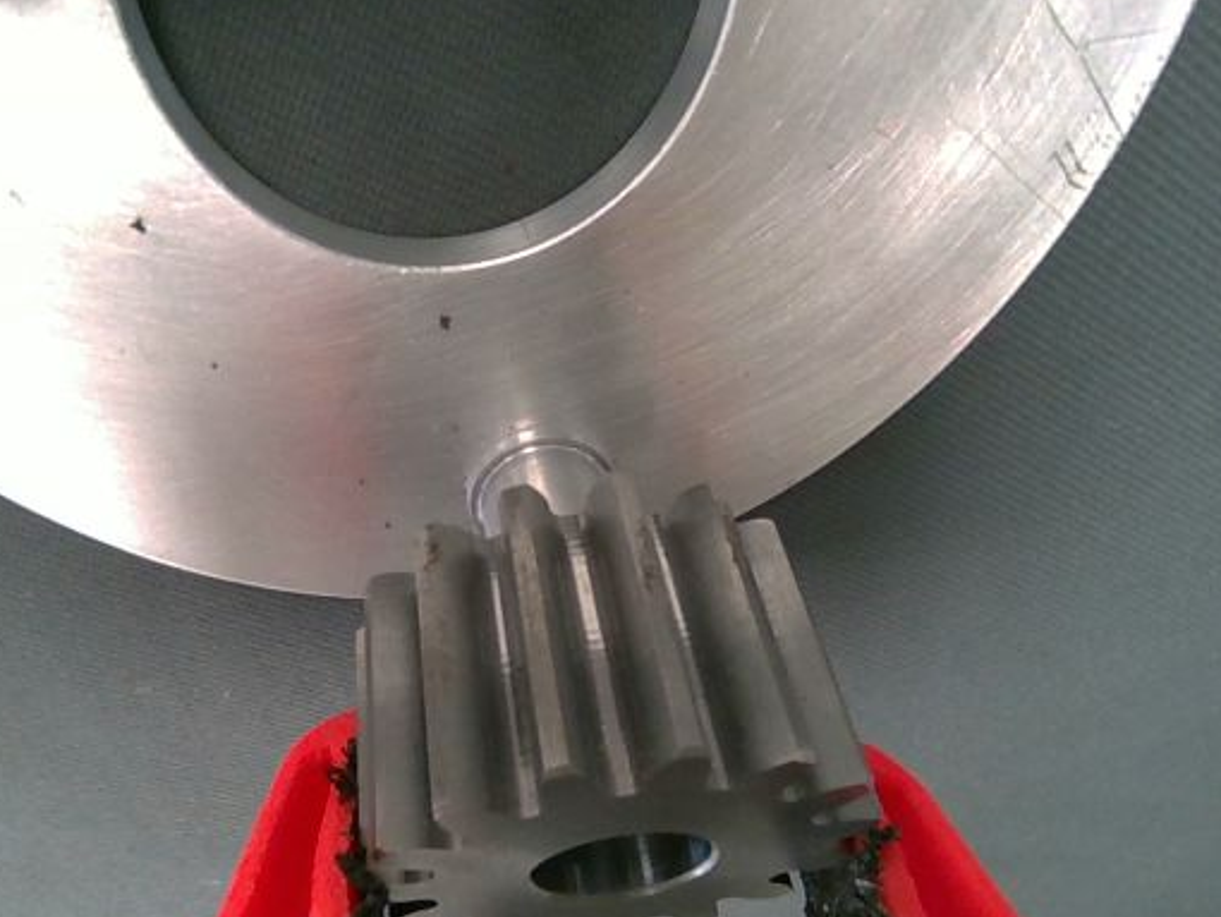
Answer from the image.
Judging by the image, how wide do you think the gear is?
3.8 centimetres.

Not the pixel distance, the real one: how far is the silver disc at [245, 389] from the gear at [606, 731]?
5.1 centimetres.

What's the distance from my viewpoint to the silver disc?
9.3 centimetres.

